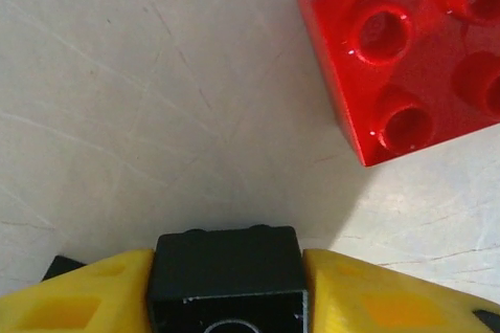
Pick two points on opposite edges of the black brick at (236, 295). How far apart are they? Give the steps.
True size ~ 3.0 cm
Endpoints: (148, 295), (308, 295)
Size in the image = 308 - 148 = 160 px
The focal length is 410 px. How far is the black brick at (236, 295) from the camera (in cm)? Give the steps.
Distance = focal length * true size / size in the image = 410 * 3.0 / 160 = 7.7 cm
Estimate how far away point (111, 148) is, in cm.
9.3
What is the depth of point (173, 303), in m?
0.077
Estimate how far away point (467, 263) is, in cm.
10.4
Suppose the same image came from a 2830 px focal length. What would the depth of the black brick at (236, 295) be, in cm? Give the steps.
Distance = focal length * true size / size in the image = 2830 * 3.0 / 160 = 53.1 cm
